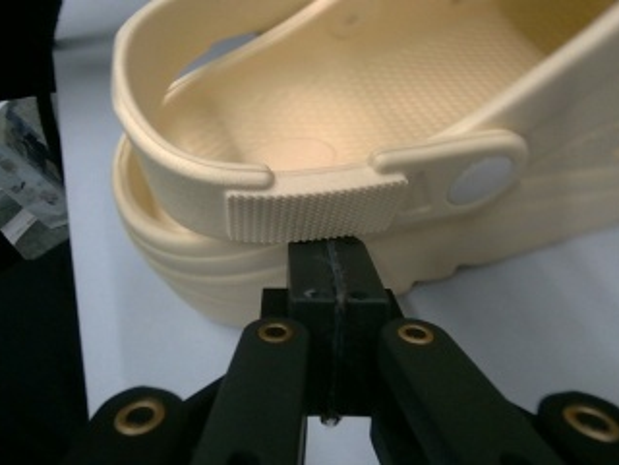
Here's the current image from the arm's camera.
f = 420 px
- which is nearer, the heel strap at (316, 210) or the spot at (39, 442)
- The heel strap at (316, 210)
- Estimate the camera's range to the spot at (213, 210). Give it in cm.
- 9 cm
- Say which is more distant from the camera: the spot at (62, 390) or the spot at (482, 231).
- The spot at (62, 390)
- Which is nearest the camera out of the spot at (395, 305) and the spot at (571, 276)?
- The spot at (395, 305)
- How far back from the lens is the spot at (227, 361)? Give it in cm.
- 14 cm
- how far is the spot at (571, 276) from the heel strap at (316, 210) in real life
Give it in cm.
- 10 cm
